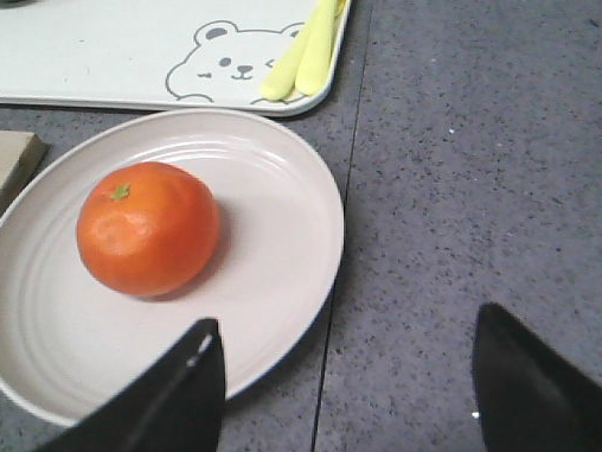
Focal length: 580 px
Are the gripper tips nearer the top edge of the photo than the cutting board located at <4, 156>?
no
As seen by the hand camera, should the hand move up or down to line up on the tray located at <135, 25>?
up
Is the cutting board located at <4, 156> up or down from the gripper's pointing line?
down
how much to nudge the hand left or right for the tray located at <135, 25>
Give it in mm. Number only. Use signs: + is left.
174
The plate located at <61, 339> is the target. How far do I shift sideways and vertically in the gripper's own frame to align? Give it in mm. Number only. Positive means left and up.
148, -105
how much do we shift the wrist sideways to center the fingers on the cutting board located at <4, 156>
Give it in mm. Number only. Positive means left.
224
